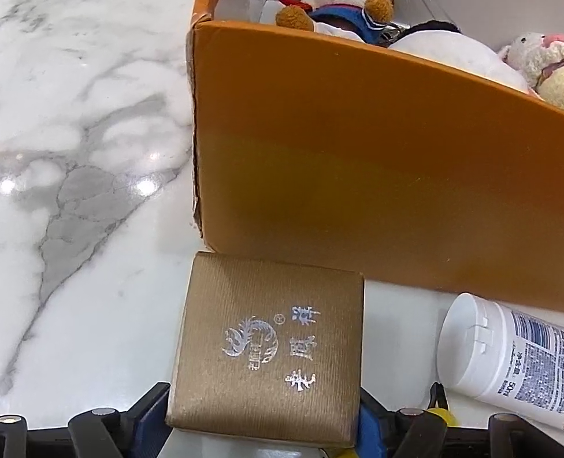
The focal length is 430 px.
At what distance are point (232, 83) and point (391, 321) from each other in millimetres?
121

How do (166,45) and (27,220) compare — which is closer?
(27,220)

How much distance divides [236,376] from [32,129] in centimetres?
18.3

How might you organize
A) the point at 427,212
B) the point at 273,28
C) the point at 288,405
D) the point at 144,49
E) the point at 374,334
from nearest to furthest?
the point at 273,28 → the point at 288,405 → the point at 427,212 → the point at 374,334 → the point at 144,49

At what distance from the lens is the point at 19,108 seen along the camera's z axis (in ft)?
0.695

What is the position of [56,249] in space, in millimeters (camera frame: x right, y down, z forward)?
(-98, 6, 172)

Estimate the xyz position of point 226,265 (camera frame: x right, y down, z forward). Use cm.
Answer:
(-1.6, 1.1, 12.6)

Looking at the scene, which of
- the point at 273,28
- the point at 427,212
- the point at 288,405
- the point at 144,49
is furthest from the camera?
the point at 144,49

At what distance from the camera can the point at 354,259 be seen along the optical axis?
16.6 centimetres

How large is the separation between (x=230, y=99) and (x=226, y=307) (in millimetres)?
57

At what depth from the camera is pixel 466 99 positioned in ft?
0.297

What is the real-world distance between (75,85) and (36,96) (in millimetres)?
24

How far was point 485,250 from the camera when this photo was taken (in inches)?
5.79

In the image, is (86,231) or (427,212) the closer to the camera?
(427,212)

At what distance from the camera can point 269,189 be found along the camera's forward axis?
132mm

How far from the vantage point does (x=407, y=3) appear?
0.261 metres

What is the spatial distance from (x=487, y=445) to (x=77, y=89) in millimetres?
252

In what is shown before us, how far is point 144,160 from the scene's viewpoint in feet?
0.658

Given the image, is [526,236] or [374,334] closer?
[526,236]

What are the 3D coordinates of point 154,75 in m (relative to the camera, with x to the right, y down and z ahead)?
(-0.071, -0.090, 0.231)

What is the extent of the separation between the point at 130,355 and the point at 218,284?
0.197 ft

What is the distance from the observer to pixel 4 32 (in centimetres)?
25.1

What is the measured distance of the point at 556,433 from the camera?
0.157 metres
